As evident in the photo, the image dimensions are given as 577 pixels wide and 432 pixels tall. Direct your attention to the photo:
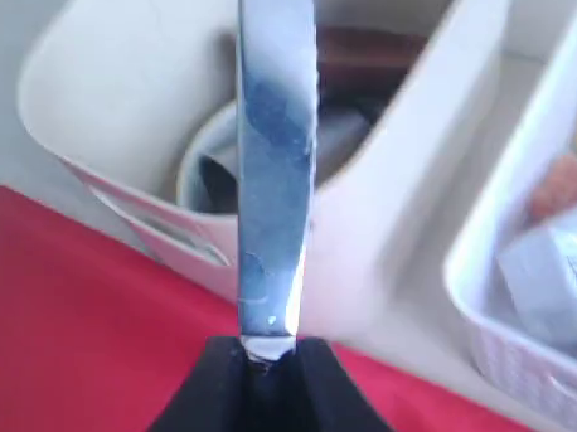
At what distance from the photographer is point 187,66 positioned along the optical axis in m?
0.379

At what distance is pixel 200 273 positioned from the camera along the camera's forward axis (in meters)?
0.315

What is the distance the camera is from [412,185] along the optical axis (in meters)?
0.294

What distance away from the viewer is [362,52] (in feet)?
1.212

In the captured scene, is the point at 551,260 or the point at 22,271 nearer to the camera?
the point at 551,260

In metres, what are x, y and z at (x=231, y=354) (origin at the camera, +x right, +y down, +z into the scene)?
(-0.010, 0.024, 0.106)

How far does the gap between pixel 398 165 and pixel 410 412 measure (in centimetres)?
11.7

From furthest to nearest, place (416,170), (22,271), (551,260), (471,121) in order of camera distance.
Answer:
(22,271) > (471,121) > (416,170) > (551,260)

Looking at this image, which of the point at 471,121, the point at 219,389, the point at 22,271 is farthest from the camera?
the point at 22,271

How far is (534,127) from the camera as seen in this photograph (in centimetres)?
28.0

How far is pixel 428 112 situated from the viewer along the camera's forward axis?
26.9cm

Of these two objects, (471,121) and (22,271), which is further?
(22,271)

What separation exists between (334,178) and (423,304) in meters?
0.144

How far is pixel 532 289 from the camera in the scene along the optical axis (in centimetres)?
27.1

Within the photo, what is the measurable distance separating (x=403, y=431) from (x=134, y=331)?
6.28 inches

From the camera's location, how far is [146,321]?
35.6 centimetres

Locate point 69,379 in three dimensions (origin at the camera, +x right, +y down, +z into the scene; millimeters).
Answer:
(-125, 93, 352)

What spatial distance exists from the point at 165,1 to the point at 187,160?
91 millimetres

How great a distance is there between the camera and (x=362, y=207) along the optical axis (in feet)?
0.807

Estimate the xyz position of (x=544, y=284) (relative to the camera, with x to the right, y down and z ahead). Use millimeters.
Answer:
(106, 28, 264)

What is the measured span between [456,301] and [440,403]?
0.247ft

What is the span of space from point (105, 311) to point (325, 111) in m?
0.175
